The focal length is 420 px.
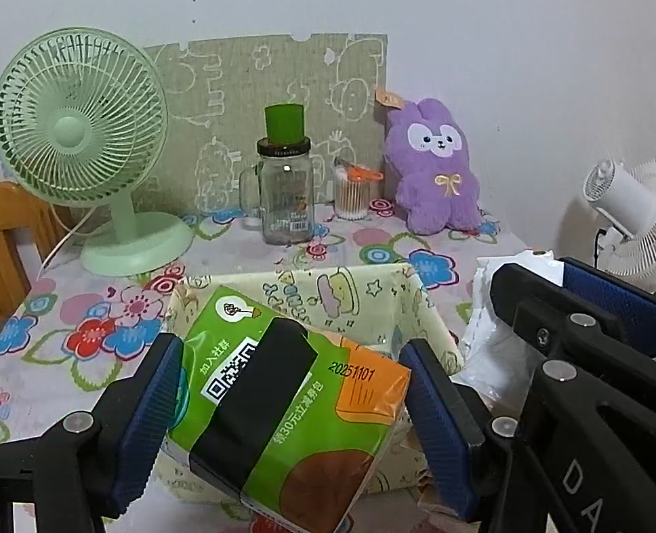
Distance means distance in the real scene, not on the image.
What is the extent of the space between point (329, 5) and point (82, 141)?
41.7 centimetres

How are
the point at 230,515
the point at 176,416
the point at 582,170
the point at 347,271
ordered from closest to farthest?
the point at 176,416, the point at 230,515, the point at 347,271, the point at 582,170

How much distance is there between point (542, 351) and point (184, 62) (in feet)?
2.039

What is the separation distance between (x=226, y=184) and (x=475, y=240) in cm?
40.3

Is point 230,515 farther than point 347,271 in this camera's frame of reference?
No

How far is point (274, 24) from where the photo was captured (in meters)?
0.548

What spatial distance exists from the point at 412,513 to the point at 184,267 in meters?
0.410

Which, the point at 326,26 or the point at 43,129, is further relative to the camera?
the point at 326,26

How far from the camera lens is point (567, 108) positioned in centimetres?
70.7

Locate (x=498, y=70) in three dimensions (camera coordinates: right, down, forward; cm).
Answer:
(31.5, -34.2, 64.7)

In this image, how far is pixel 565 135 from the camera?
0.737 m

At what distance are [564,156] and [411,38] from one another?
1.395 ft

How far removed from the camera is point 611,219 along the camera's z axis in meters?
0.671

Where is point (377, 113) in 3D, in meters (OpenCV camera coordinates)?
(0.084, -0.249, 0.651)

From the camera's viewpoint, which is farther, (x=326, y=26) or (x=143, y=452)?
(x=326, y=26)

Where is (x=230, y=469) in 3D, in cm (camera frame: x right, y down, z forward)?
(-2.4, 5.3, 9.8)

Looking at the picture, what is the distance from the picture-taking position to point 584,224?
0.863 meters

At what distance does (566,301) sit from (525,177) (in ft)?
2.523

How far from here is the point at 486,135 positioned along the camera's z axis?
70.6 cm

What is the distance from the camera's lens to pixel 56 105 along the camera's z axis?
0.343 metres

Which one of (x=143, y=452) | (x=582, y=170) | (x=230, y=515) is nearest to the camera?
(x=143, y=452)

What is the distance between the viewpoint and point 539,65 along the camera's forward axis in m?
0.653

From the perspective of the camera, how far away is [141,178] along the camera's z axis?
448 millimetres
